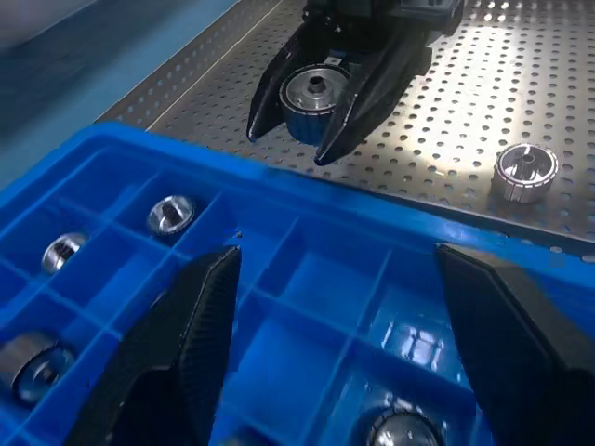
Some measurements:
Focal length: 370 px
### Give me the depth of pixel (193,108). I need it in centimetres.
Roughly 38.8 cm from the viewpoint.

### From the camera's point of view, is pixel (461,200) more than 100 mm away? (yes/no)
Yes

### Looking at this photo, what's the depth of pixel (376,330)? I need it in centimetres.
It's roughly 19.1 cm from the lens.

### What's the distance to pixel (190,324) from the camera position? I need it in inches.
2.6 in.

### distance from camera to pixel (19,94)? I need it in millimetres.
It's roughly 442 mm from the lens.

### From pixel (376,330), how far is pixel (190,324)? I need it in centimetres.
Approximately 14.3 cm.

